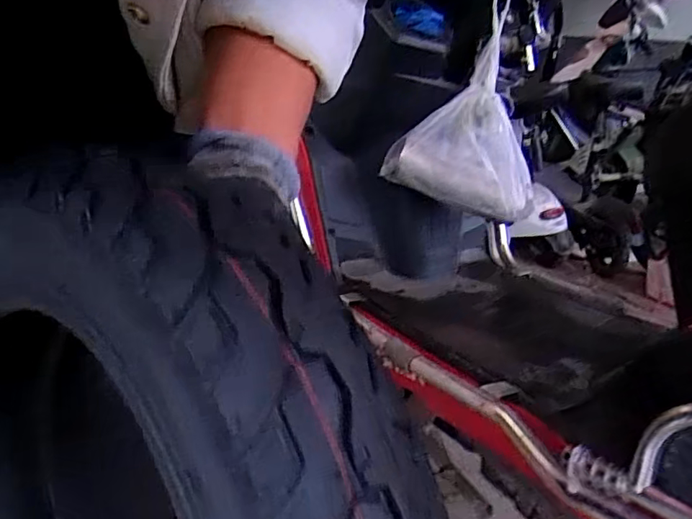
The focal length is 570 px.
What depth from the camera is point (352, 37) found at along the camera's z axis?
0.370 meters

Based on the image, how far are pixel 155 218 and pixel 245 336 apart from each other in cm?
5.5

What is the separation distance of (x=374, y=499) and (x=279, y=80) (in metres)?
0.240

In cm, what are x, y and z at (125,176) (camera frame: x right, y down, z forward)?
(-8.4, -3.2, 21.6)

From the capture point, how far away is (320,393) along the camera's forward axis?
173 millimetres

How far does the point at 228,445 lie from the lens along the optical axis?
0.165 metres

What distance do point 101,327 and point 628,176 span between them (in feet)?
6.232

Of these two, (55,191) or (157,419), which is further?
(55,191)

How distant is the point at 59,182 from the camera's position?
218 mm

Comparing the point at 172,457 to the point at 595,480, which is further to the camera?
the point at 595,480

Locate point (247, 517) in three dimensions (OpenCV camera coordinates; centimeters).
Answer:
(-2.8, 7.4, 16.4)

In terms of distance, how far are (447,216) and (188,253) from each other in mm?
826

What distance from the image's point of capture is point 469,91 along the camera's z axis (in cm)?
80.8

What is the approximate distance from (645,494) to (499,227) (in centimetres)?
72.1

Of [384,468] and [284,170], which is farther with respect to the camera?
[284,170]

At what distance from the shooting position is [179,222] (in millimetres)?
196

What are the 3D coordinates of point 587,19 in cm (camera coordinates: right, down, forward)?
(84.0, -83.3, 198.6)

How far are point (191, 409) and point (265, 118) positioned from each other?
0.192 m

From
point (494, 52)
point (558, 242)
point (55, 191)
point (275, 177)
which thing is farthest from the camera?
point (558, 242)

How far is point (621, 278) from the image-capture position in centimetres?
172.0

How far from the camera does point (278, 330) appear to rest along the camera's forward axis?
178 millimetres

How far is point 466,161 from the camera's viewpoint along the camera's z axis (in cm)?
83.0

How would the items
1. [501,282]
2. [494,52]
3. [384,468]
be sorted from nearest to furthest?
[384,468] → [494,52] → [501,282]
